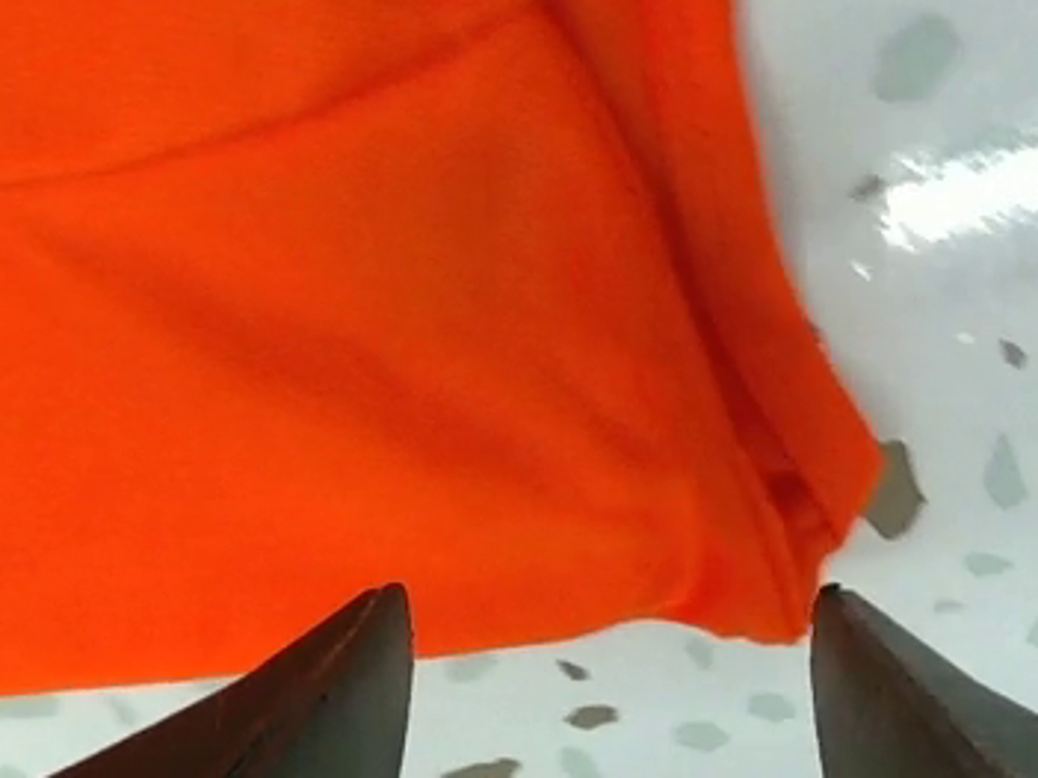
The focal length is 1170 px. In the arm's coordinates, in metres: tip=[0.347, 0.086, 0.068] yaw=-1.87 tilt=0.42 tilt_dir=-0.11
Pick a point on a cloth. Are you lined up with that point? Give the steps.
Cloth: at (211, 220)
Where the gripper would land: (637, 433)
Gap right in the picture ≈ -0.069 m
Gap up in the picture ≈ 0.035 m
Picture right, in the arm's axes = (cos(yaw), sin(yaw)) = (cos(-1.87), sin(-1.87)) = (-0.295, -0.956)
Picture up, in the arm's axes = (-sin(yaw), cos(yaw)) = (0.956, -0.295)
Move = gap right · picture right + gap up · picture up = -0.069 · (-0.295, -0.956) + 0.035 · (0.956, -0.295) = (0.054, 0.056) m
Target = tip + move = (0.347, 0.086) + (0.054, 0.056) = (0.401, 0.142) m
Length of the move = √(0.054² + 0.056²) = 0.078 m
Lined up (within 0.02 m)? 0.078 ≥ 0.02, so no
